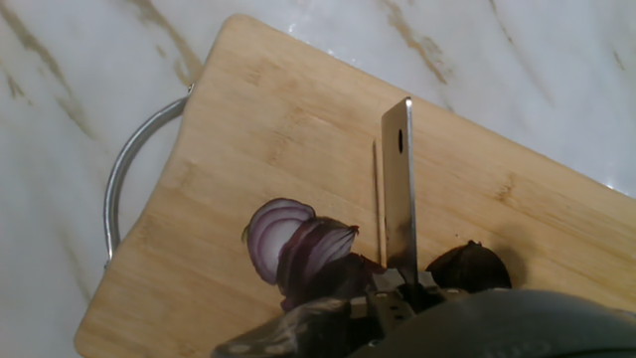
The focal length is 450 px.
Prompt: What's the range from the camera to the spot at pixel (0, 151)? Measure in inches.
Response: It's about 11.5 in away.

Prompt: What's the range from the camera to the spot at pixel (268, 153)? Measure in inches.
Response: It's about 11.1 in away.

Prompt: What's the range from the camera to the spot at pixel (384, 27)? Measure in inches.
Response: It's about 12.0 in away.

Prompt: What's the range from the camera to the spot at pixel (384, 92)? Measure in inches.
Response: It's about 11.2 in away.

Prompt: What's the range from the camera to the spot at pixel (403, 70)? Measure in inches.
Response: It's about 12.0 in away.

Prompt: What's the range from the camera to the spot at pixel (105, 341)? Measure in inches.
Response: It's about 10.9 in away.

